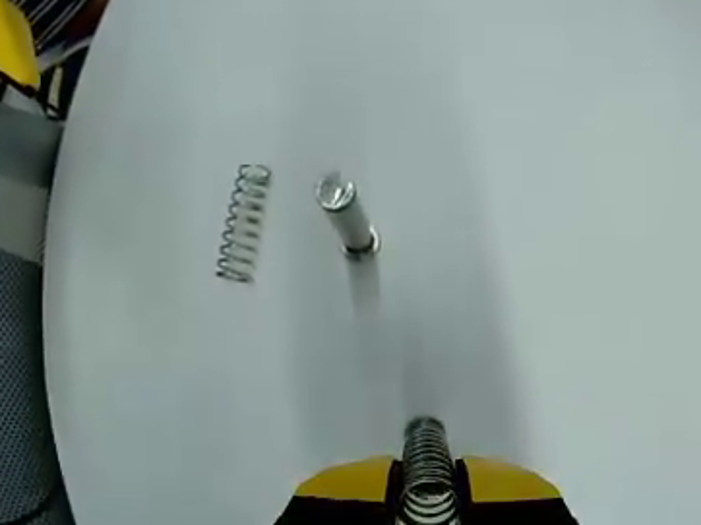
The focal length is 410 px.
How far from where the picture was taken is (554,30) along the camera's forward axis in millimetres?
188

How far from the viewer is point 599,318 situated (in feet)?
0.492

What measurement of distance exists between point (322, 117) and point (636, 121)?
0.535 ft

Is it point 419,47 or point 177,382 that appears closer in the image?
point 177,382

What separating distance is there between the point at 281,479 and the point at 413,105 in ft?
0.591

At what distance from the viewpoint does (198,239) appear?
0.187 m

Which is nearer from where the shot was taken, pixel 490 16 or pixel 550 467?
pixel 550 467

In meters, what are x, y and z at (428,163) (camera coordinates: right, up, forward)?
(0.034, 0.045, 0.178)

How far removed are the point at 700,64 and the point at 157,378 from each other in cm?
36.4

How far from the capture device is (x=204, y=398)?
169 millimetres

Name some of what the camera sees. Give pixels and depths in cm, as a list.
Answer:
- spring (428, 475): 10.9 cm

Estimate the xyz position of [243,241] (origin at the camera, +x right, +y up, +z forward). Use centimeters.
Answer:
(-4.9, 1.0, 18.3)

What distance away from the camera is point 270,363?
0.552 ft

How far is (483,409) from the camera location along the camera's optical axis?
5.90 inches

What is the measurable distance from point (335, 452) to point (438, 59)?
0.194m

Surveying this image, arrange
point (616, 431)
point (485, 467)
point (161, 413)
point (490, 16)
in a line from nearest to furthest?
point (485, 467)
point (616, 431)
point (161, 413)
point (490, 16)

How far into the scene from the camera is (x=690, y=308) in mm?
142

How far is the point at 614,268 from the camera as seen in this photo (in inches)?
6.04
